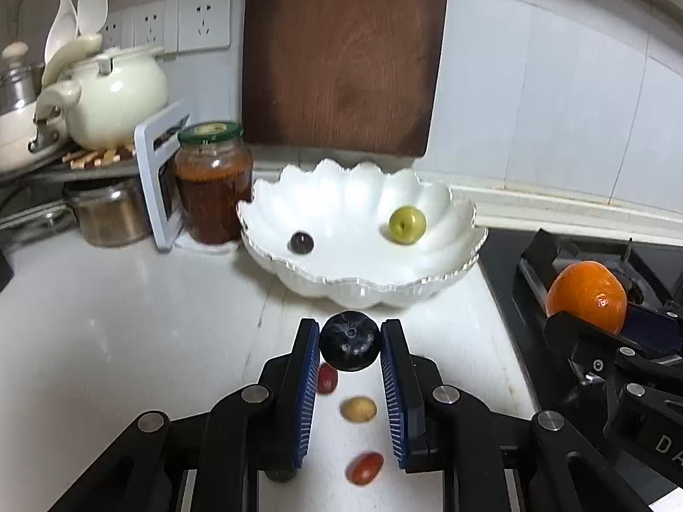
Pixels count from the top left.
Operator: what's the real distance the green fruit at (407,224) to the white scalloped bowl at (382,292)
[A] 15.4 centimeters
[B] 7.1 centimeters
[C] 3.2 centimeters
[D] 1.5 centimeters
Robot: [A]
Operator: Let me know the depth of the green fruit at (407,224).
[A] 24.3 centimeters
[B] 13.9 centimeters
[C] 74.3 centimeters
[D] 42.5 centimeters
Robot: [D]
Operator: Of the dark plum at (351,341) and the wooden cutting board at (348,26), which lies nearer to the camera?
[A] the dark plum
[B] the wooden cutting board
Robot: [A]
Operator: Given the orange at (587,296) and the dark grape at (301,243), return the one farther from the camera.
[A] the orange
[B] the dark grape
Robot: [B]
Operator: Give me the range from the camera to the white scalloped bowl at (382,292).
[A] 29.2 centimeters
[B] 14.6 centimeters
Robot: [A]
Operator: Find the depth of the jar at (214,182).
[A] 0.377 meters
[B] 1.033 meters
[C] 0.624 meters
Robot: [A]
